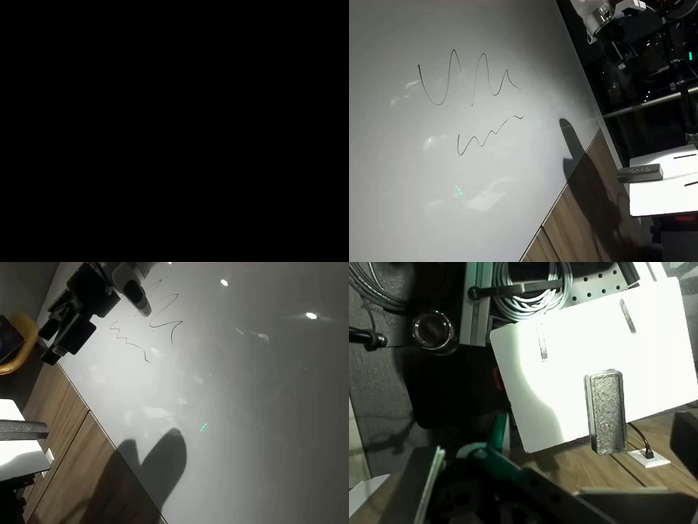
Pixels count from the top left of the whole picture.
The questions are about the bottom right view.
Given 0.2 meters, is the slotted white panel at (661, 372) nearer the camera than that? no
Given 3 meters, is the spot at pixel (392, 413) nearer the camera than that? yes
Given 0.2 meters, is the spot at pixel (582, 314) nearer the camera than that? no
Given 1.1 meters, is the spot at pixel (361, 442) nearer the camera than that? no
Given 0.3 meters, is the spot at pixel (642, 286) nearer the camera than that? no
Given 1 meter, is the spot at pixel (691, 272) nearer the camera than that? yes
